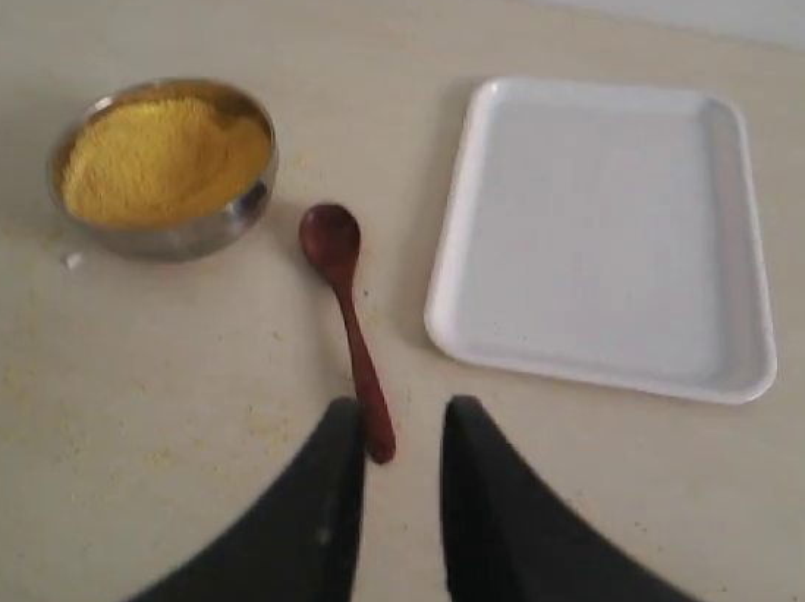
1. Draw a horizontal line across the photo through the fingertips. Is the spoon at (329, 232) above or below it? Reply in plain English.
The spoon at (329, 232) appears above the fingertips in the photo.
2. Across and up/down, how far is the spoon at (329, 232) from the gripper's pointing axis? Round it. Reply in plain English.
Shift 5 centimetres to the left and 8 centimetres down.
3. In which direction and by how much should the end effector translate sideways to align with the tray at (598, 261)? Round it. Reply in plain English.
Close to 12 centimetres to the right.
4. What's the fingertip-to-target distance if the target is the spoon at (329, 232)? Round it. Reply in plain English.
The gap is 35 centimetres.
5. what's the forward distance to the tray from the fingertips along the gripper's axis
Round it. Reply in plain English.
Still 32 centimetres.
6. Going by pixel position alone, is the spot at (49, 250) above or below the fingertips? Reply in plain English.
The spot at (49, 250) appears above the fingertips in the image.
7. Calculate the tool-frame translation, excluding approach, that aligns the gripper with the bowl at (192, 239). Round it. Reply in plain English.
Aligning the claw with the bowl at (192, 239) in the gripper's frame takes 12 centimetres to the left and 7 centimetres down.
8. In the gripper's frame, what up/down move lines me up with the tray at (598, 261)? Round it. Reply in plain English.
The up/down move of the end effector in its own frame that lines it up with the tray at (598, 261) is 9 centimetres down.
